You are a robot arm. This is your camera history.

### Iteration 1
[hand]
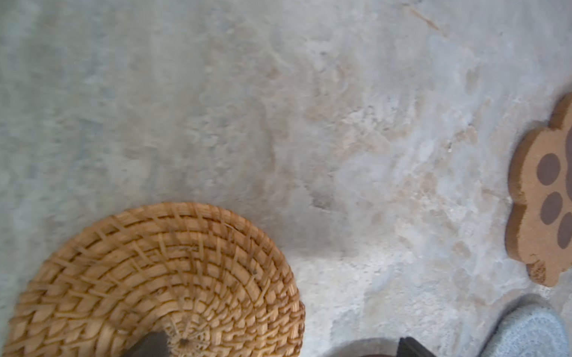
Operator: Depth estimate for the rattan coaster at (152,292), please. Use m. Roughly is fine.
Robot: 0.09
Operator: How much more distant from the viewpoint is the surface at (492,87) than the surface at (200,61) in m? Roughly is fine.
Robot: 0.06
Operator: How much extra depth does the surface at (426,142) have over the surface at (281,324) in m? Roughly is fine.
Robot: 0.03

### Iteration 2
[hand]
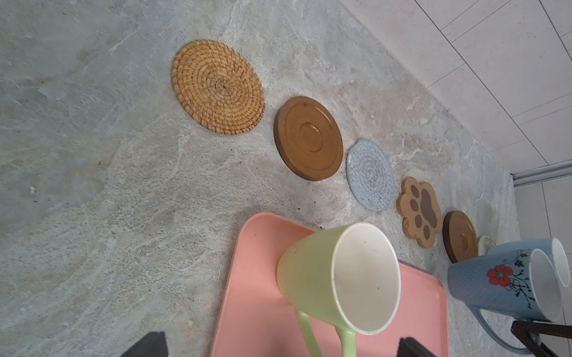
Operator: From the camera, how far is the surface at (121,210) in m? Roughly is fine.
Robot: 0.21
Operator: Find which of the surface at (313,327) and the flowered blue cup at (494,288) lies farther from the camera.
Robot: flowered blue cup at (494,288)
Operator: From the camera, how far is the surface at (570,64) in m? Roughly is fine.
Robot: 0.53
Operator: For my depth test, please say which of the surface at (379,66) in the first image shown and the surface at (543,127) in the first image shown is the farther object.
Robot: surface at (543,127) in the first image shown
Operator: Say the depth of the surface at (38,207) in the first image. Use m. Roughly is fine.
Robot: 0.08

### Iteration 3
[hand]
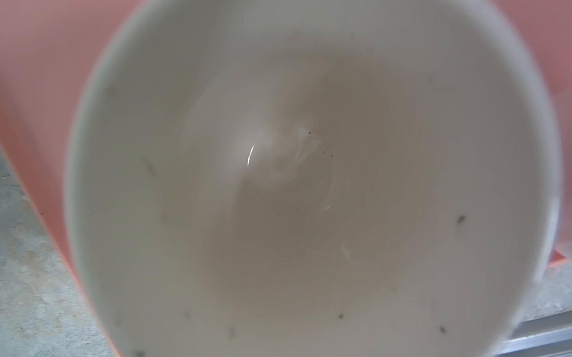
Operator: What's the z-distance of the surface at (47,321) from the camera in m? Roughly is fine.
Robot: 0.19
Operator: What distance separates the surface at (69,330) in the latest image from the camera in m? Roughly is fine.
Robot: 0.19
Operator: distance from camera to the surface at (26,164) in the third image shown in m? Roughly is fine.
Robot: 0.17
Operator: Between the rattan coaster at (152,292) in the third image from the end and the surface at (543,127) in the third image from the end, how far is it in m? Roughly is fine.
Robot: 0.25
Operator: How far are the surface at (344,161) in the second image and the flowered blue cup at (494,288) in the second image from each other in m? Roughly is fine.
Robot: 0.26
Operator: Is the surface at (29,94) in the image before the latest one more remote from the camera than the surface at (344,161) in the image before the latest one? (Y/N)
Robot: N
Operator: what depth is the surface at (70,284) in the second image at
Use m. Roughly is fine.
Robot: 0.18
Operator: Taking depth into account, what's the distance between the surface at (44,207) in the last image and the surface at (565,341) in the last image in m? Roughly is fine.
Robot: 0.37
